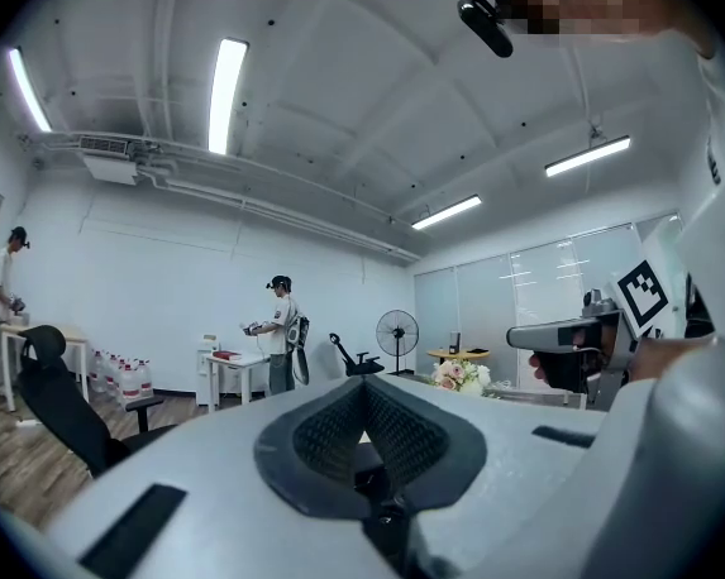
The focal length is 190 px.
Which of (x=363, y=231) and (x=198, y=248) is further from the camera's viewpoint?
(x=363, y=231)

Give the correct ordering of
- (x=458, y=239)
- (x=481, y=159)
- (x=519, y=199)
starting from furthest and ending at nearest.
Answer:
(x=458, y=239) → (x=519, y=199) → (x=481, y=159)

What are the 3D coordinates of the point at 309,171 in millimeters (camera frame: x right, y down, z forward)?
(-967, -2154, 3051)

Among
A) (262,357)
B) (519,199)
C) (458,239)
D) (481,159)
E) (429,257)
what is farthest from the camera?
(429,257)

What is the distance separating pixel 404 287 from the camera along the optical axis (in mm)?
4753

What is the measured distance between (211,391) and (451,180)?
4.539 meters

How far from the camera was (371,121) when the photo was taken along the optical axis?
2.152 m

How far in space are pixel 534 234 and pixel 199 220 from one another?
5591 mm

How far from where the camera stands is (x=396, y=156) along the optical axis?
2758mm

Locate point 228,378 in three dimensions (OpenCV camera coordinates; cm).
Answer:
(-194.2, 132.3, 231.2)

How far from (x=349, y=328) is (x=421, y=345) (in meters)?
1.831

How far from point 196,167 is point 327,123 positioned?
2143 millimetres

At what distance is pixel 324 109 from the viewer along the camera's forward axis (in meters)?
1.925

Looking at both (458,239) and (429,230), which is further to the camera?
(429,230)

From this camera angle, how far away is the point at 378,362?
3.922 m

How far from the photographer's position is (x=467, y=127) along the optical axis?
6.643 ft

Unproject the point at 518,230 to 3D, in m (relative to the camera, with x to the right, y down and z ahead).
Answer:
(2.875, -1.057, 2.867)

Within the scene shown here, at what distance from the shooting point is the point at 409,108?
1.821 metres

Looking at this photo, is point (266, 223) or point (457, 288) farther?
point (457, 288)

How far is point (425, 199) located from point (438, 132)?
4.256 ft

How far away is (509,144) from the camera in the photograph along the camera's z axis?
198.5cm

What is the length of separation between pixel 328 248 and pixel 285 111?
241.5 centimetres

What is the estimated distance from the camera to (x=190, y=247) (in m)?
2.208
